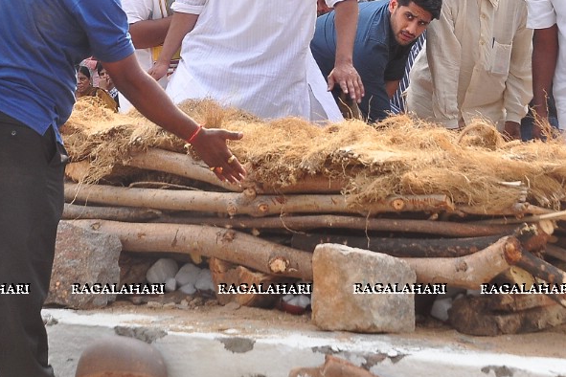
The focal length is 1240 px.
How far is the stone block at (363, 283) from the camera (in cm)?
397.1
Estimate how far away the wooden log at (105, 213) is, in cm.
477.3
